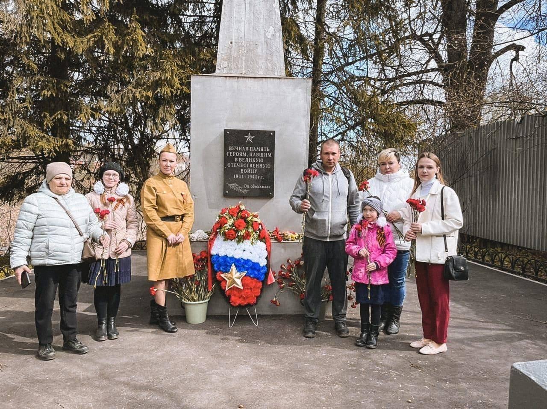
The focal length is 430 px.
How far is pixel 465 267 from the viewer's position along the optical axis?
139 inches

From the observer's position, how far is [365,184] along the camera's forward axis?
4246 millimetres

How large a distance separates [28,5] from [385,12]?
6.86m

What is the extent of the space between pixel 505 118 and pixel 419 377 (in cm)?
800

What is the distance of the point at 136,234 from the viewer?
4.17m

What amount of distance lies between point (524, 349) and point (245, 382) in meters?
2.53

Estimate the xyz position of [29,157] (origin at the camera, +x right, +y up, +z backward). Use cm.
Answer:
(-473, 91, -841)

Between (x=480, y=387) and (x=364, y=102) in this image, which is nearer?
(x=480, y=387)

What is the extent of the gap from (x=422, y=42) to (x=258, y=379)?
10.5 m

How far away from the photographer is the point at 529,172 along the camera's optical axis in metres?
8.15

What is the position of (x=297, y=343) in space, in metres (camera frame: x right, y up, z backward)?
(0.22, -1.27, -3.97)

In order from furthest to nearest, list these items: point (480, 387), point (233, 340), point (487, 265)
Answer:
point (487, 265)
point (233, 340)
point (480, 387)

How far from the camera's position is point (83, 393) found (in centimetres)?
298

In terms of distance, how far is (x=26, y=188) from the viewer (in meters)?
8.65

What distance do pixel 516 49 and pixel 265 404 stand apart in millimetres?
11384

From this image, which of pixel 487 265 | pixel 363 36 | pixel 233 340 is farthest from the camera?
pixel 363 36

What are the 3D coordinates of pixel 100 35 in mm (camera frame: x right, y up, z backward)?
(-2931, 2866, -7359)

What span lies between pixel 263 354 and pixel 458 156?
8195 millimetres

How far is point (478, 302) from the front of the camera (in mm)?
5469

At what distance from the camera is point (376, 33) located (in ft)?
31.0

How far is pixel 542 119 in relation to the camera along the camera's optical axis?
7719mm

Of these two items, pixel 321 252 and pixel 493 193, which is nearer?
pixel 321 252

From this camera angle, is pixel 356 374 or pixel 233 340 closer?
pixel 356 374
